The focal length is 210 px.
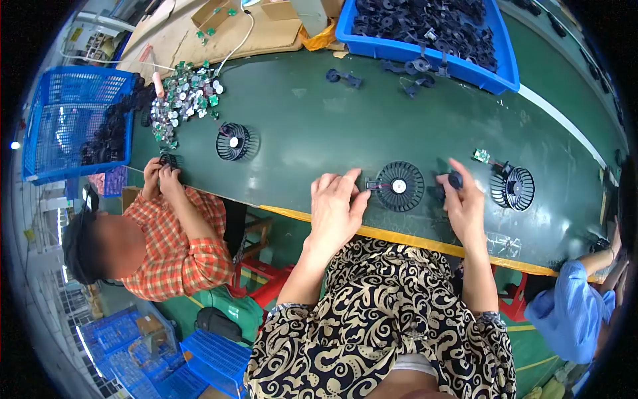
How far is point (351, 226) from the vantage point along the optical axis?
309 millimetres

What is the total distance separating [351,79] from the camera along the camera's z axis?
1.109 feet

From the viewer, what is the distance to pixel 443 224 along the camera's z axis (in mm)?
343

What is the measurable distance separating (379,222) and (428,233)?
0.10 metres

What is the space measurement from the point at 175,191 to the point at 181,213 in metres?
0.06

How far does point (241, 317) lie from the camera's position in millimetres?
746

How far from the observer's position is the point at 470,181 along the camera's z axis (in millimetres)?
260

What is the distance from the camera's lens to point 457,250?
1.122 ft

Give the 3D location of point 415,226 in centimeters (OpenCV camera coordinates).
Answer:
(17.6, 3.6, 35.9)

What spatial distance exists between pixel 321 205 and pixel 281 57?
37.1 cm

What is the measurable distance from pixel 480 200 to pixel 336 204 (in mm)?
235

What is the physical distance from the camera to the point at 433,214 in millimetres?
345

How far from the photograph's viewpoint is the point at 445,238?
34.5 cm

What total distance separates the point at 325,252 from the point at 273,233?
99.0cm

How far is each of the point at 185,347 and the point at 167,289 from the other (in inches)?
55.73

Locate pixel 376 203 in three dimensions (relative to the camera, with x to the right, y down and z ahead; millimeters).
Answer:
(101, -7, 375)

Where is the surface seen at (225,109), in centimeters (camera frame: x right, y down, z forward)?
(-24.7, -24.9, 43.7)

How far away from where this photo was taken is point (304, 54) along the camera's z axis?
1.192 feet
